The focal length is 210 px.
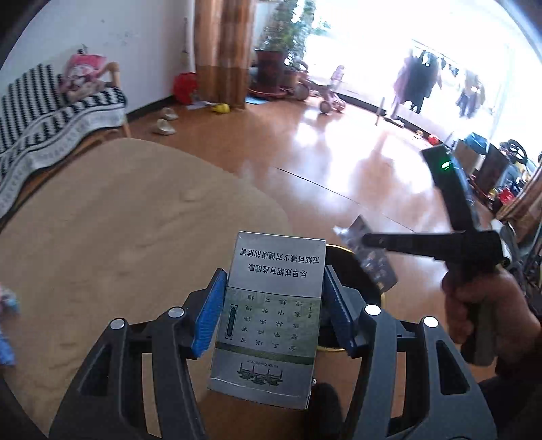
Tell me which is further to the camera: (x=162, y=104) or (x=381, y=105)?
(x=381, y=105)

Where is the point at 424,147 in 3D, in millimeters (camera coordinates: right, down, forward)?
(1941, -918, 1991)

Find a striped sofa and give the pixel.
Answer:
(51,115)

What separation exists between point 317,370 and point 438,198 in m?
1.477

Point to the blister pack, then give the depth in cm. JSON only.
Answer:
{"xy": [376, 264], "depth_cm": 26.8}

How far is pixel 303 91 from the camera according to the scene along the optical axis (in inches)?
84.63

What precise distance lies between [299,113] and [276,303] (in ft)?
6.827

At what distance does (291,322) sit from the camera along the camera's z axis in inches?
3.74

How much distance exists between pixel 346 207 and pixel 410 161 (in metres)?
1.175

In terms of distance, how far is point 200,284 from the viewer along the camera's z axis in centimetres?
19.0

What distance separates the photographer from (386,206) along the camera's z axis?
1028 mm

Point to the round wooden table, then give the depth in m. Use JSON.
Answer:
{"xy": [119, 230], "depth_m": 0.215}

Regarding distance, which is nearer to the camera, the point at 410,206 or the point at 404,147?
the point at 410,206

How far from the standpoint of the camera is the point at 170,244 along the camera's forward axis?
215 mm

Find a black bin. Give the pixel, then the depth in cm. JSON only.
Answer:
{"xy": [351, 275], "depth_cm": 47.9}

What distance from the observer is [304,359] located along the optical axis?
0.280 ft

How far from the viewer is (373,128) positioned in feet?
6.439

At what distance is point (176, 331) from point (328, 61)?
3.158m

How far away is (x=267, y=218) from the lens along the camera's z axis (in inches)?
10.24

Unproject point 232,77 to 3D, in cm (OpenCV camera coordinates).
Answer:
(-35.5, -129.4, 154.4)
